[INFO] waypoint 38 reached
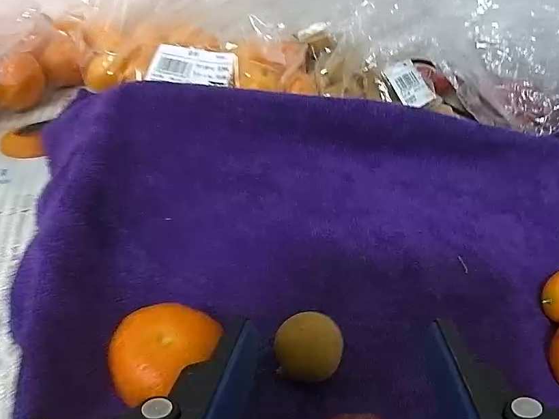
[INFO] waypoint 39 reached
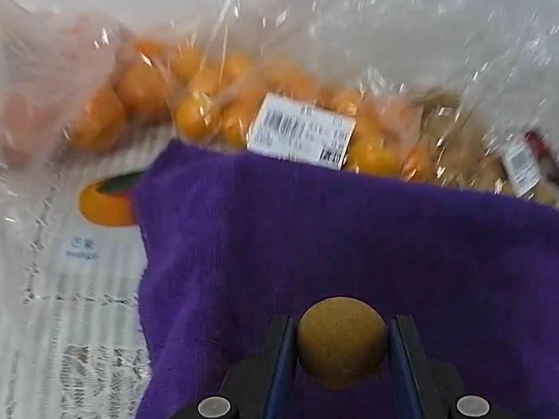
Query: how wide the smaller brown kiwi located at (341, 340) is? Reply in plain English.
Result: Something like 2.6 centimeters.
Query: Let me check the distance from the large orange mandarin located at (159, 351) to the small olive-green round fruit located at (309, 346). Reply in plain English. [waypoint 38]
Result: 5.2 centimeters or so.
